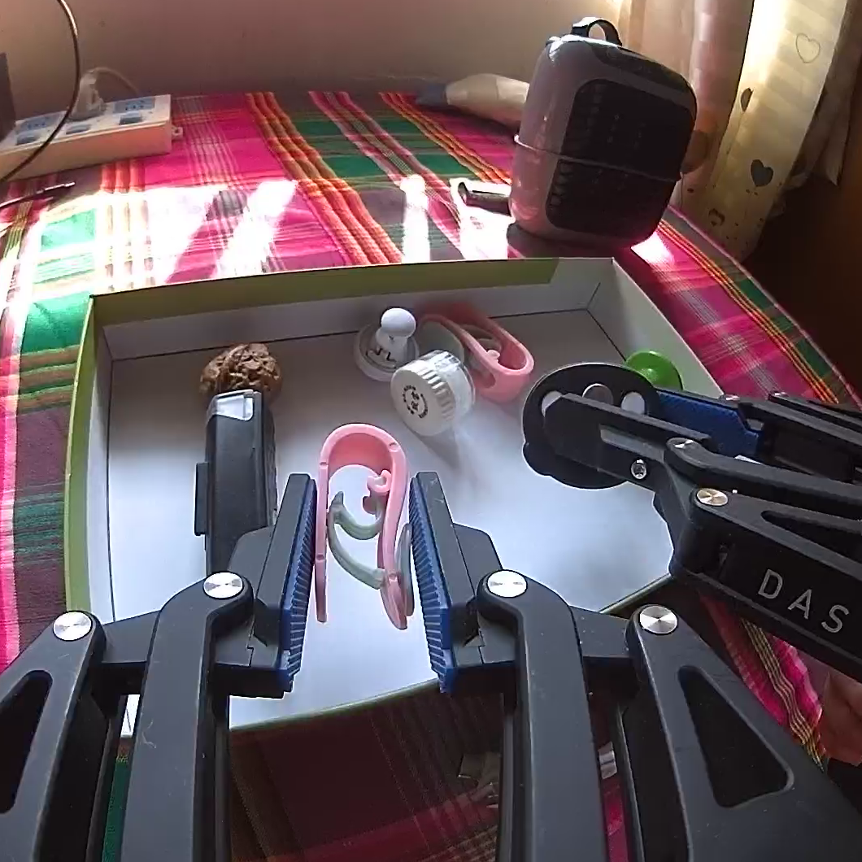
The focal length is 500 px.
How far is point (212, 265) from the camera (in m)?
0.238
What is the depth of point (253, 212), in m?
0.276
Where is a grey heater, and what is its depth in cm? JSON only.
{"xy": [602, 150], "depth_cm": 25.0}
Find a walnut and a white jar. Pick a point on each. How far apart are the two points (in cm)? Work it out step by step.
Walnut: at (241, 370), depth ≈ 16.5 cm
White jar: at (432, 394), depth ≈ 16.9 cm
Difference in the image plane ≈ 6.5 cm
Depth difference = 16.9 - 16.5 = 0.4 cm
Total distance = sqrt(difference in the image plane^2 + depth difference^2) = sqrt(6.5^2 + 0.4^2) = 6.5 cm
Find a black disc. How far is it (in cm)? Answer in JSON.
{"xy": [572, 379], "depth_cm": 15.2}
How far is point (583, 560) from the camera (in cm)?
15.7
